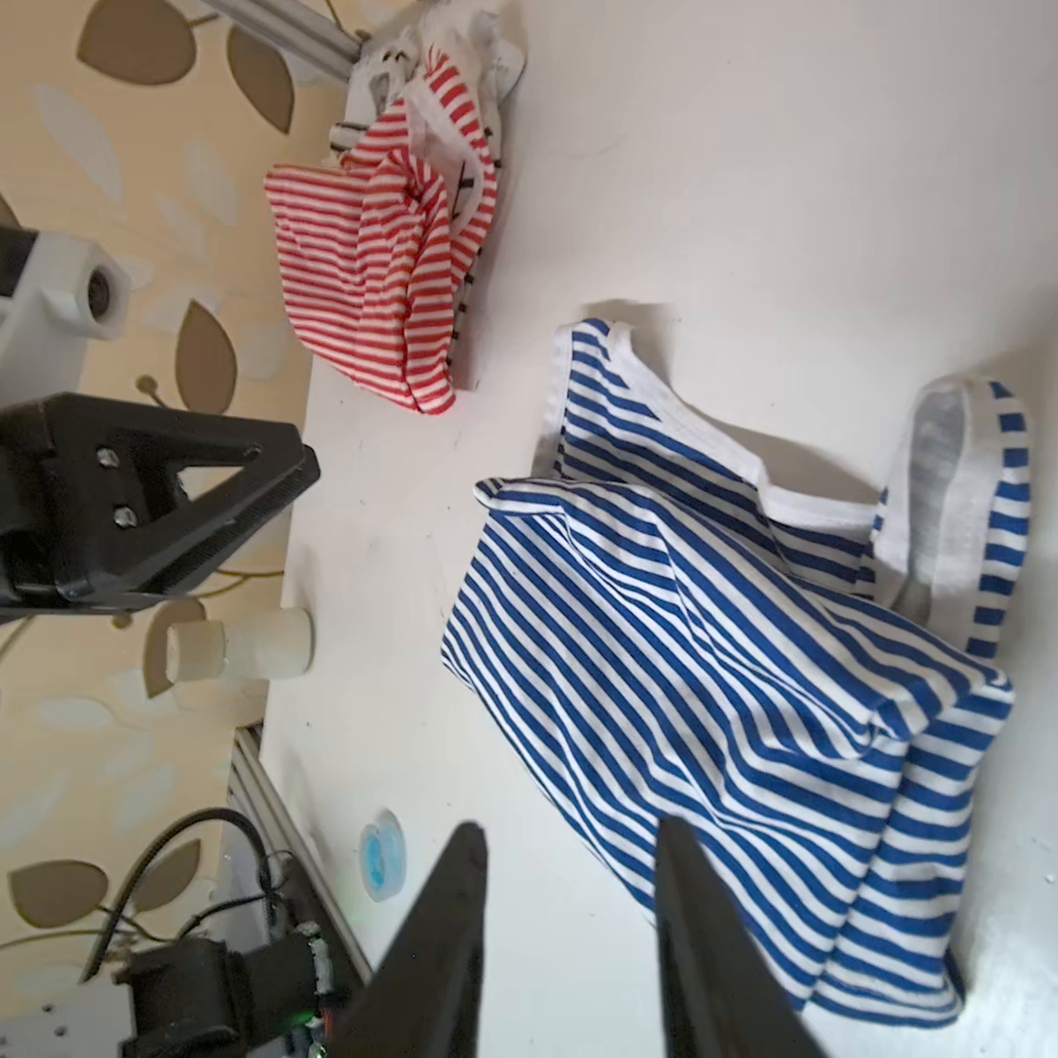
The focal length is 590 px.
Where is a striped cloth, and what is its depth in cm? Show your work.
Position in the image: (693, 677)
Edge pixels: (489, 511), (965, 856)
Apparent span = √((965 - 489)² + (856 - 511)²) = 588 px
Physical span ≈ 24.3 cm
Distance = focal length · physical span / apparent span = 590 · 24.3 / 588 = 24.4 cm
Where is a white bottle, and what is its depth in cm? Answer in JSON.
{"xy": [258, 648], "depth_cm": 55.6}
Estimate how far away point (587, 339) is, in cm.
31.1
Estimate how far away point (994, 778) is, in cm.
18.0
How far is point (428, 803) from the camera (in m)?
0.408
